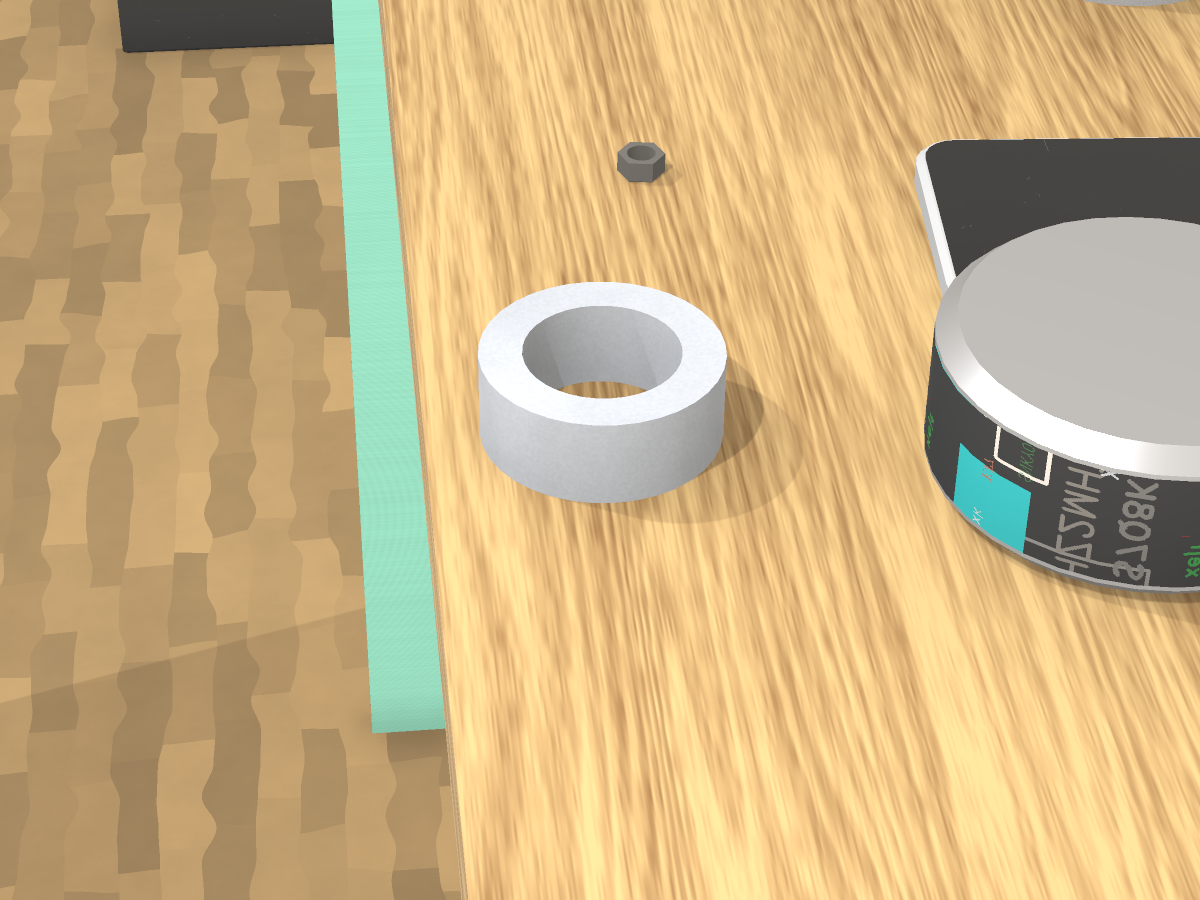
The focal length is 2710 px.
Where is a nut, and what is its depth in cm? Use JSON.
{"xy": [641, 161], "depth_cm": 62.3}
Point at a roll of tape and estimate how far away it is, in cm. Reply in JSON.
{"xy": [601, 431], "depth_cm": 52.0}
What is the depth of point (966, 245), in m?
0.591
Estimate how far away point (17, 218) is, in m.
2.345
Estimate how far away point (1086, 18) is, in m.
0.691
